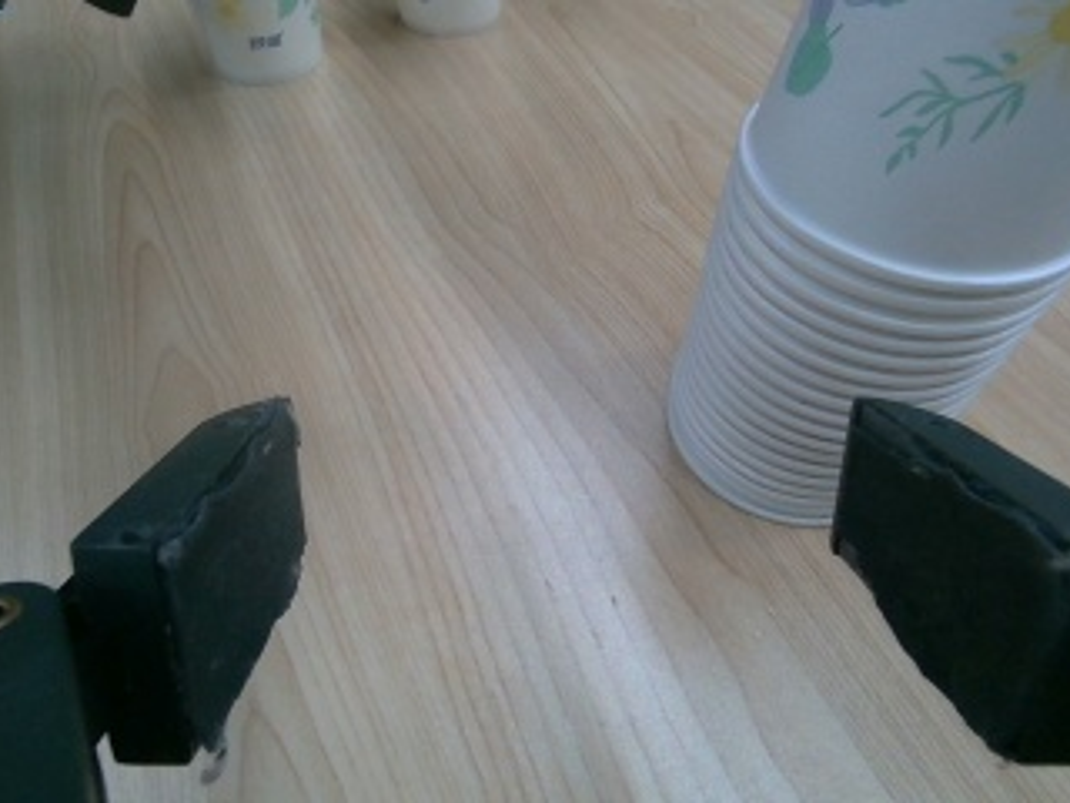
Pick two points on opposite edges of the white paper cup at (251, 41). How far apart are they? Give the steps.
True span ~ 4.9 cm
Opposite edges: (208, 41), (319, 41)
Apparent span = 319 - 208 = 111 px
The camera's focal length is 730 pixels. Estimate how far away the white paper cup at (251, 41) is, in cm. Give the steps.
Depth = focal length * true span / apparent span = 730 * 4.9 / 111 = 32.2 cm
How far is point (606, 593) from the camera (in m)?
0.20
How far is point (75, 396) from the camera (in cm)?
23.6
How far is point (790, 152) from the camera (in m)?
0.14
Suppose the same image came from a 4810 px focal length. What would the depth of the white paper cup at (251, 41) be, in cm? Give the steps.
Depth = focal length * true span / apparent span = 4810 * 4.9 / 111 = 212.3 cm
